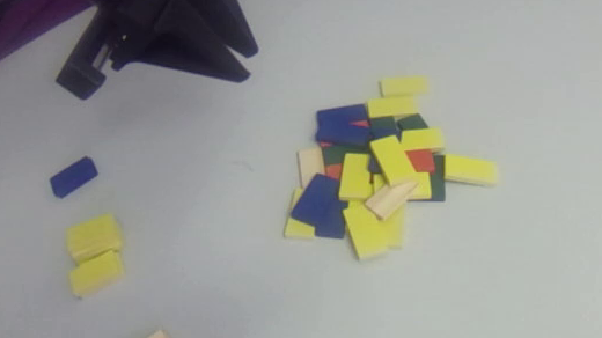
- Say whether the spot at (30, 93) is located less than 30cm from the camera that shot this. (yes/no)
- No.
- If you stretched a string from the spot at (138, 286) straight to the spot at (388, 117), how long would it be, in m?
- Estimated: 0.243m.
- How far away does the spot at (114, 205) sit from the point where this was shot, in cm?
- About 43.0cm.
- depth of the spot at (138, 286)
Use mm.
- I'd say 377mm.
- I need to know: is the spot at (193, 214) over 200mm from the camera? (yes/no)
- Yes.
